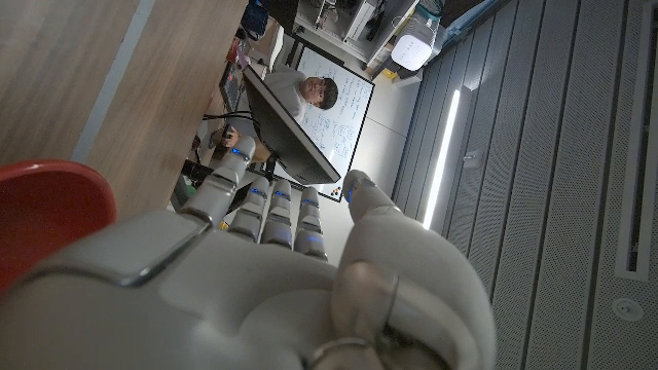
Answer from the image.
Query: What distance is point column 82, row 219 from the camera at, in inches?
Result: roughly 7.0 inches
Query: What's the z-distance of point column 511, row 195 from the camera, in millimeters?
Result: roughly 1359 millimeters
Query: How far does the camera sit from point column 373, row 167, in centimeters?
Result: roughly 252.3 centimeters
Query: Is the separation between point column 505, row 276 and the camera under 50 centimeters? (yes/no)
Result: no
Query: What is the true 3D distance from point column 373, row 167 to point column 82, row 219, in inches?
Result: roughly 97.3 inches
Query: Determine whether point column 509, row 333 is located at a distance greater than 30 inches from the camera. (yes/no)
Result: yes
